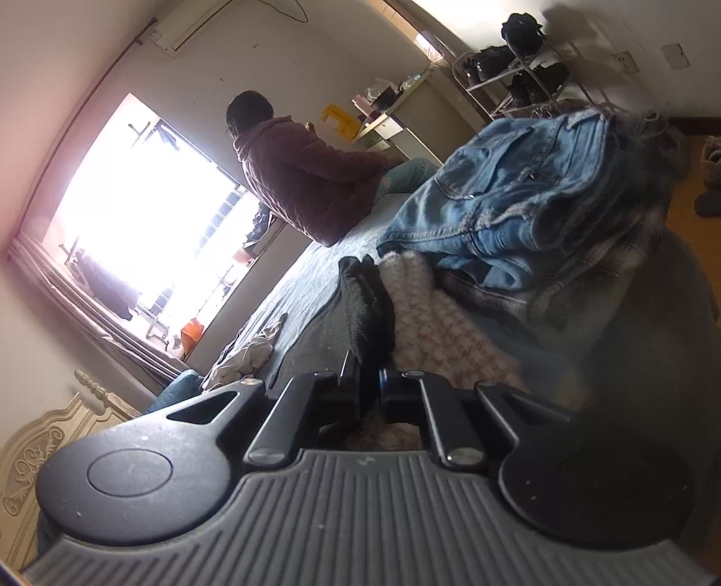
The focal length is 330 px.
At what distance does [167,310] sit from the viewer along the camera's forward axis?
8.661ft

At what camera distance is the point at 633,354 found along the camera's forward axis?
19.5 centimetres

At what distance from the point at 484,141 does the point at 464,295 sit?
0.19m

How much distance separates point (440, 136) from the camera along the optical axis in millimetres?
1533

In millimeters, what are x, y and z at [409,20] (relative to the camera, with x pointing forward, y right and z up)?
(1170, 194, 1163)

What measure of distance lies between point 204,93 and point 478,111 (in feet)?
5.75

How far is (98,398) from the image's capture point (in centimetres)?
165.8

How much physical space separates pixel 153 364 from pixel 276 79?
221.9cm

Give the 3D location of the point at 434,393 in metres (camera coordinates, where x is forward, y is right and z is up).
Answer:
(0.084, 0.018, -0.030)

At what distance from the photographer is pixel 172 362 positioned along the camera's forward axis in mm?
2227

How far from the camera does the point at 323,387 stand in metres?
0.09

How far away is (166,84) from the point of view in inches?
69.01

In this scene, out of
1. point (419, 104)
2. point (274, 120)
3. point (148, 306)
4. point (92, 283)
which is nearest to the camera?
point (274, 120)

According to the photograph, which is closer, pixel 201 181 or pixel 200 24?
pixel 200 24

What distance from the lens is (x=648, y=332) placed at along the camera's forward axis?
0.19 meters

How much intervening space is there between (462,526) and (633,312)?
24.7 centimetres

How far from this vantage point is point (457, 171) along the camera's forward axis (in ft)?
1.14

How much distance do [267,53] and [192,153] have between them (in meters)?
1.12

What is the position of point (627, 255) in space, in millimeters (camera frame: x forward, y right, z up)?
(199, 199, 19)

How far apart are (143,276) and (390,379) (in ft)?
10.53

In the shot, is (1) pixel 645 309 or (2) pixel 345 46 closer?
(1) pixel 645 309

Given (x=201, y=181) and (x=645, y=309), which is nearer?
(x=645, y=309)

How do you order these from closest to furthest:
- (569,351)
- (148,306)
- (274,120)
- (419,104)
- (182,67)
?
(569,351) → (274,120) → (419,104) → (182,67) → (148,306)
